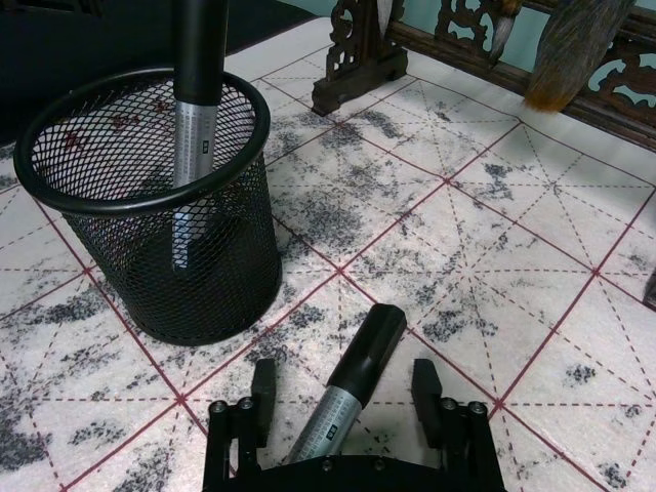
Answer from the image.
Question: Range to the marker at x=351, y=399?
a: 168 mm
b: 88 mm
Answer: a

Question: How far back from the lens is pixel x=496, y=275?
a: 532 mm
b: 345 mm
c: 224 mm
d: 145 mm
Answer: c

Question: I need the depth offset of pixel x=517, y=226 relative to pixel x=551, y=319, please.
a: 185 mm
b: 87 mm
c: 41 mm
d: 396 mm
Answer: c

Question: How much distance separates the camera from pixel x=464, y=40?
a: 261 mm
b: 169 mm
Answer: a

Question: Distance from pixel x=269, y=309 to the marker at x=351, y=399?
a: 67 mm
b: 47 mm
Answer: a

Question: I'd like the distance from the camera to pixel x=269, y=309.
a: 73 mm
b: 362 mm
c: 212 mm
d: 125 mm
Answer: c

